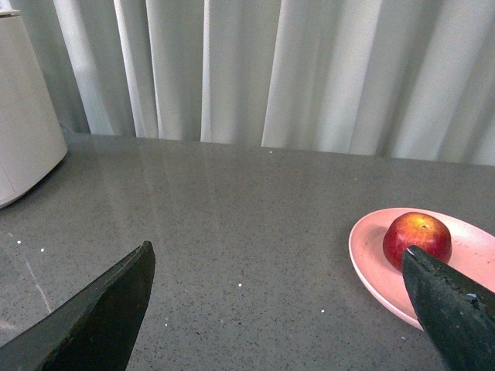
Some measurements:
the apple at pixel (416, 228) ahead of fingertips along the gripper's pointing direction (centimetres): 22.3
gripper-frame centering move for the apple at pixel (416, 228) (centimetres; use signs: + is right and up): (19.8, -15.8)
